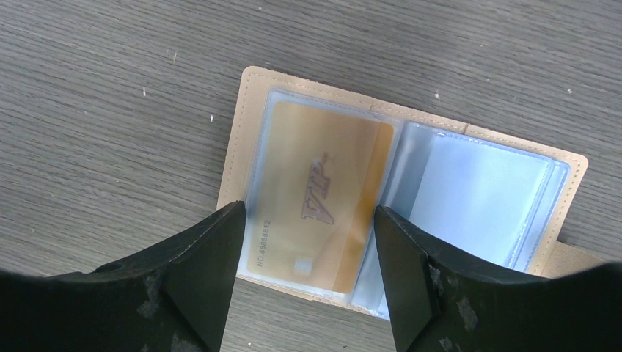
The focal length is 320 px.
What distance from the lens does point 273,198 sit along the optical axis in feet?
0.502

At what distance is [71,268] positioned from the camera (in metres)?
0.174

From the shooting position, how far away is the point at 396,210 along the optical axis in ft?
0.493

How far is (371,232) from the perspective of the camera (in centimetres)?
15.3

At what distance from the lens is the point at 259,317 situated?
6.76 inches

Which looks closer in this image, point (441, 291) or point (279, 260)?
point (441, 291)

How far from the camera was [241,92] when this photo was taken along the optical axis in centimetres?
14.6

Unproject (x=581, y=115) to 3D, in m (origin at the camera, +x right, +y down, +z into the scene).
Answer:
(0.118, -0.027, 0.138)

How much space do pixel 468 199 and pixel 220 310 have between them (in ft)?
0.376

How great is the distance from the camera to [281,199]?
15.3cm

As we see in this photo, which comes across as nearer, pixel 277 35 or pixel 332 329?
pixel 277 35

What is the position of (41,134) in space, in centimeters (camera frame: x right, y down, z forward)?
(-13.7, -2.2, 15.9)

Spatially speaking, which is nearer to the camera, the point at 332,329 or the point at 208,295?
the point at 208,295

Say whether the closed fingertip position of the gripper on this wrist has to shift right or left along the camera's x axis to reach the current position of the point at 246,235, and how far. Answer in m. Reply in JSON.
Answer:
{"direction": "left", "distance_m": 0.030}

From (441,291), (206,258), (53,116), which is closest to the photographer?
(441,291)

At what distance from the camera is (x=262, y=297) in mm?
169

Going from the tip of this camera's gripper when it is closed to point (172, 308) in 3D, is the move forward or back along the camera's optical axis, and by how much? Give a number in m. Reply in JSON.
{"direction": "back", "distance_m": 0.073}

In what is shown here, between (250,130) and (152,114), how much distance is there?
4.9 cm

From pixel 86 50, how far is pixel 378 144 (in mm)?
144

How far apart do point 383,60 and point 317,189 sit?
0.065 metres

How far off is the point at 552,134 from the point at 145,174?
193 mm

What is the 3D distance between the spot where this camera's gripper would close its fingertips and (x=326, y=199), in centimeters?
1.2

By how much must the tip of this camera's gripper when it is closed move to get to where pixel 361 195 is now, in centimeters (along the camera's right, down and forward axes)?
(2.6, -0.8, 0.0)

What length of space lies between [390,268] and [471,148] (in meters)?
0.066

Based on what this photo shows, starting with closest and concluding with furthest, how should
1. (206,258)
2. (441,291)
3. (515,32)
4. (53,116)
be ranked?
1. (441,291)
2. (206,258)
3. (515,32)
4. (53,116)

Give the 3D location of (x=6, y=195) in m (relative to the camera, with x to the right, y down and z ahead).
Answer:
(-0.163, 0.010, 0.167)

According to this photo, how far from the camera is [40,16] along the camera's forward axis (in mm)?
146
